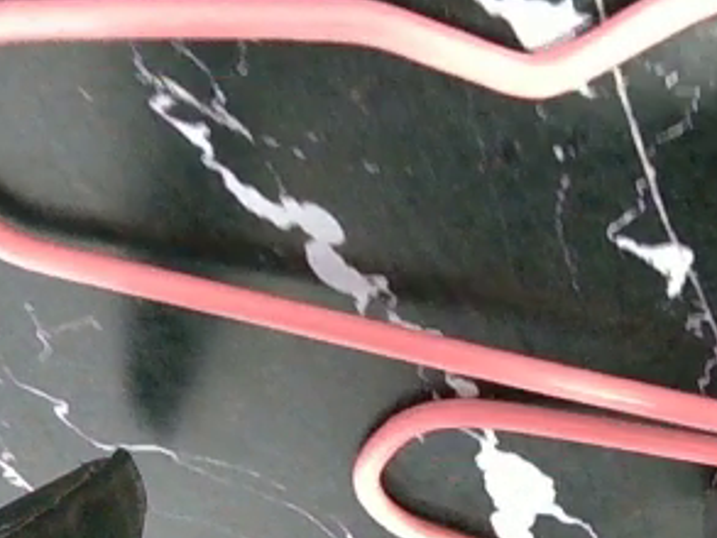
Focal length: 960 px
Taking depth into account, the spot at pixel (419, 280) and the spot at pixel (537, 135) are 0.026 m apart.
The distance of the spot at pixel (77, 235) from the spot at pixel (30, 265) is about 0.007 m.
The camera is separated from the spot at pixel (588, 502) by 0.150 m.
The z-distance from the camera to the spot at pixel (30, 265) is 0.128 m.
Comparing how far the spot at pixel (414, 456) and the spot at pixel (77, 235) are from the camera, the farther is the spot at pixel (414, 456).
